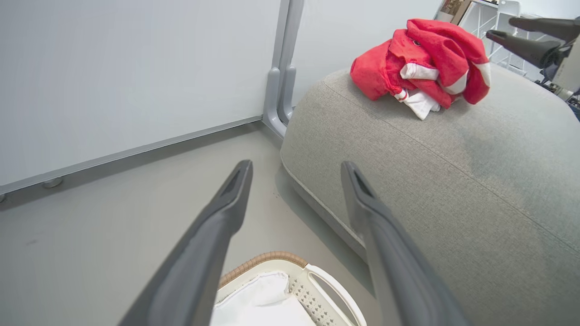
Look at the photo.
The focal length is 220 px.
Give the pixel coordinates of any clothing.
(421, 59)

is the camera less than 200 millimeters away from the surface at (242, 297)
no

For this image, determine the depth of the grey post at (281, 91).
743 millimeters.

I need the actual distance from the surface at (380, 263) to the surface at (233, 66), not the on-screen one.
Roughly 622 millimeters in a straight line.

